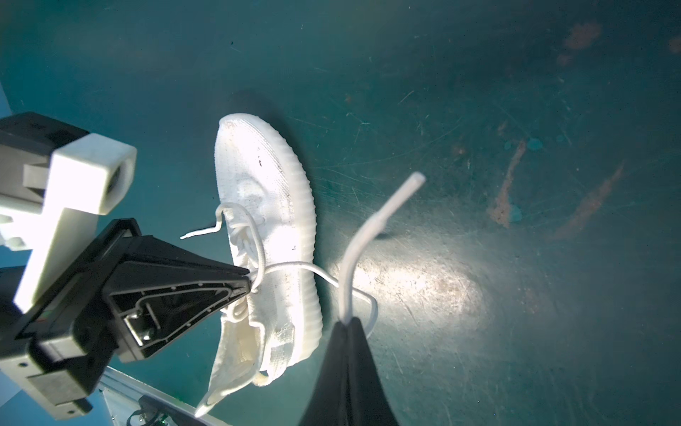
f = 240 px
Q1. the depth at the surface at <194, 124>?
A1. I'd estimate 273 millimetres.

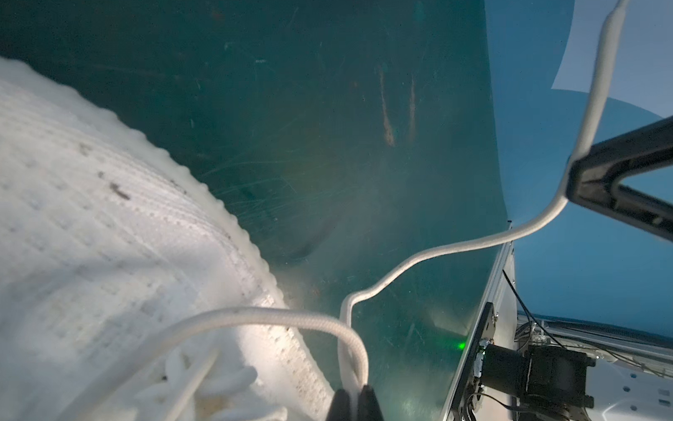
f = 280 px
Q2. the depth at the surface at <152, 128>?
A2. I'd estimate 112 millimetres.

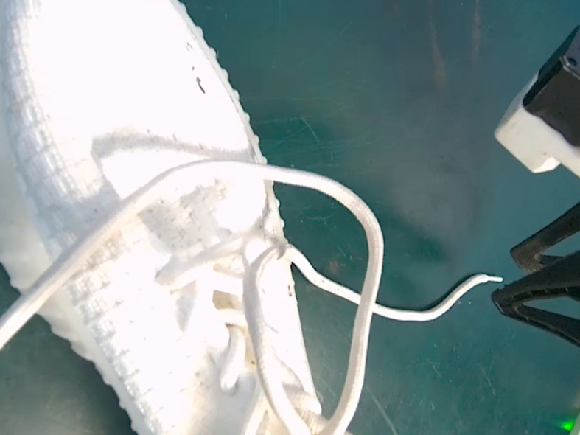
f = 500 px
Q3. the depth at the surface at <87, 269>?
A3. I'd estimate 133 millimetres.

